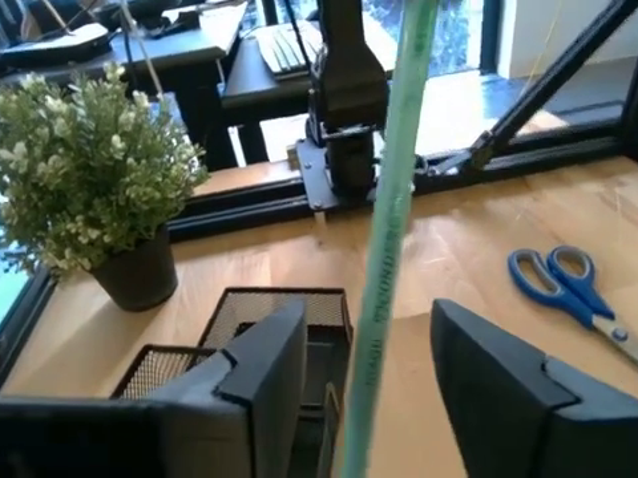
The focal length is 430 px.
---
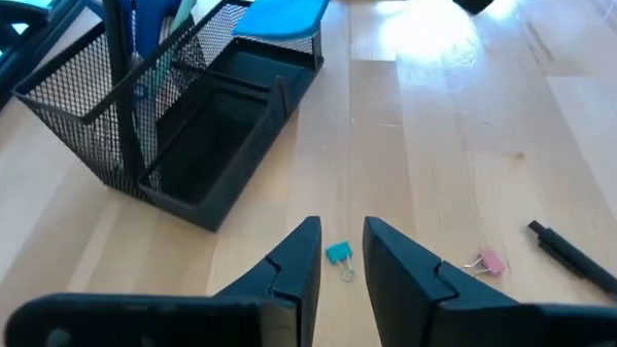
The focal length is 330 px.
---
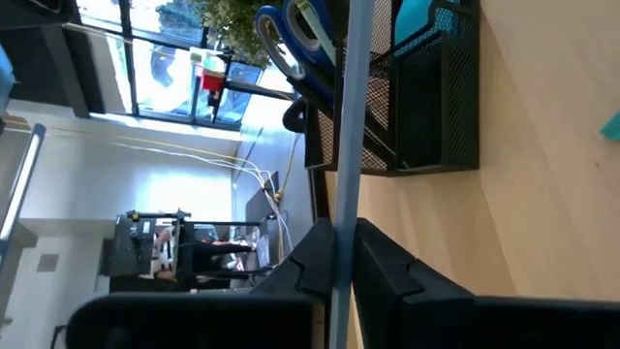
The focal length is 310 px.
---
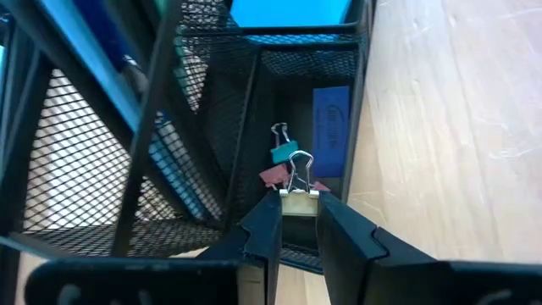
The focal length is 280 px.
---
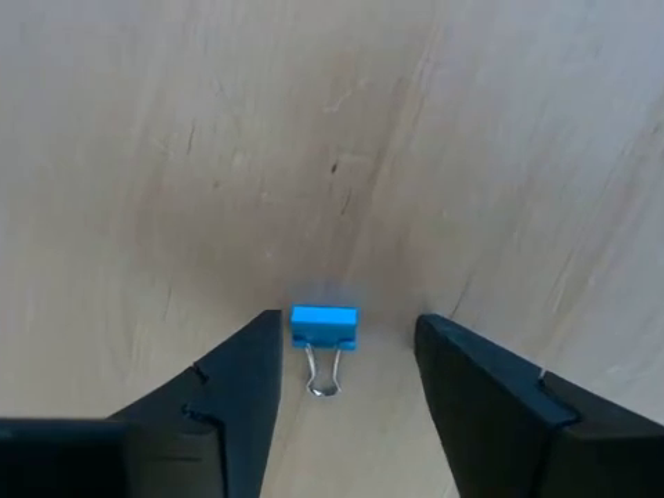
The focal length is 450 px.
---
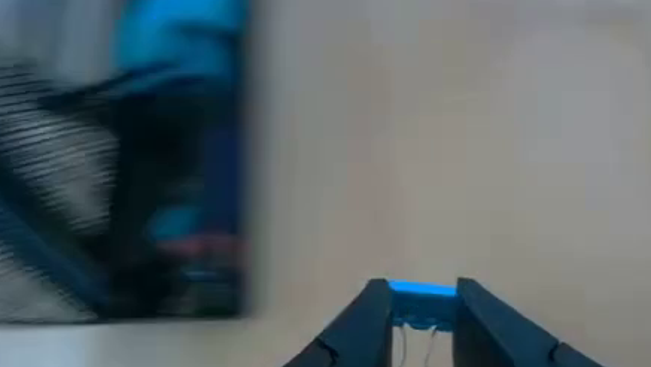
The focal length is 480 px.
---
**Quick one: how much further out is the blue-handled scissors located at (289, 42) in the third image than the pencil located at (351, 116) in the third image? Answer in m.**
about 0.171 m

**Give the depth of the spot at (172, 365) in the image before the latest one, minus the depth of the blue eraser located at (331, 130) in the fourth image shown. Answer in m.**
-0.052 m

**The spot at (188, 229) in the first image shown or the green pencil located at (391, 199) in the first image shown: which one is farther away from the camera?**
the spot at (188, 229) in the first image shown

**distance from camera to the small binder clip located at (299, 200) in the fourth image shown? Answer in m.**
about 0.103 m

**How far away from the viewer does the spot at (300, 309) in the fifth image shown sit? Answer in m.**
about 0.102 m

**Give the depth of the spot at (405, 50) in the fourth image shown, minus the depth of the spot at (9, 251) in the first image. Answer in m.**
-0.175 m

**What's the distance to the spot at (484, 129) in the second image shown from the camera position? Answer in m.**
about 0.288 m

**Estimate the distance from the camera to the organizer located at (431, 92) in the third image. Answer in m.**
about 0.282 m

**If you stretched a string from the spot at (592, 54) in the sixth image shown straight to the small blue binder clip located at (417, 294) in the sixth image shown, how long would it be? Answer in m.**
about 0.117 m

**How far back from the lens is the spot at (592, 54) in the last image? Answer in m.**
about 0.161 m

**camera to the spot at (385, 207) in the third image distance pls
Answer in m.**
about 0.338 m

